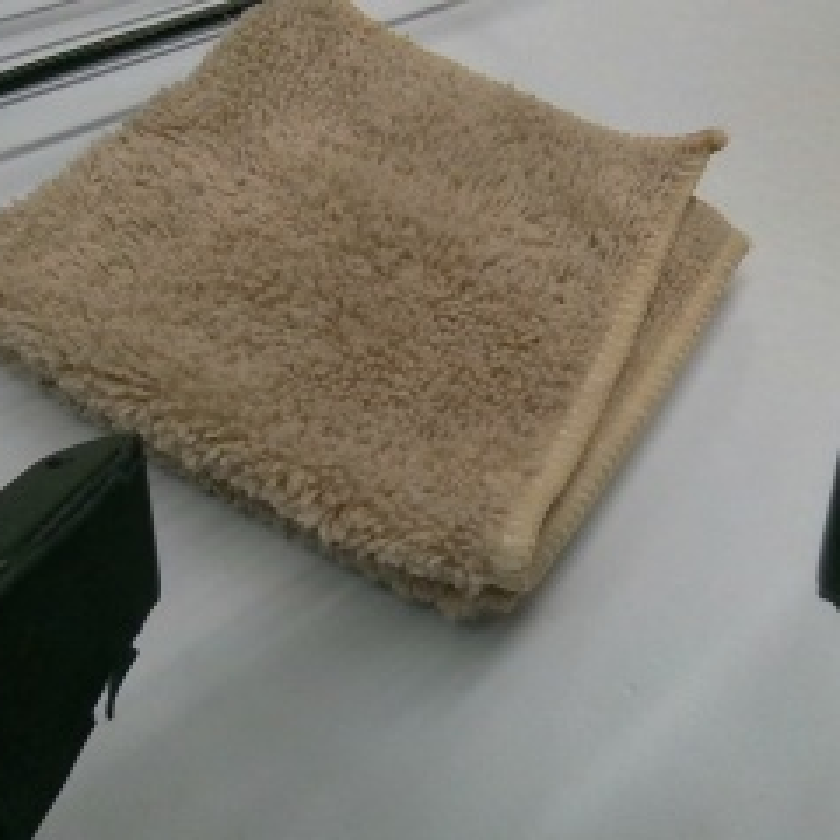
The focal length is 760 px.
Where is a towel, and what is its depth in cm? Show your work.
Position in the image: (369, 295)
Edge pixels: (126, 122), (652, 414)
Apparent size = √((652 - 126)² + (414 - 122)²) = 602 px
Physical size ≈ 13.0 cm
Depth = focal length × physical size / apparent size = 760 × 13.0 / 602 = 16.4 cm
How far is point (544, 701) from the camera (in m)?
0.13
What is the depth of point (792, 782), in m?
0.12
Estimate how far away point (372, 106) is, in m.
0.18
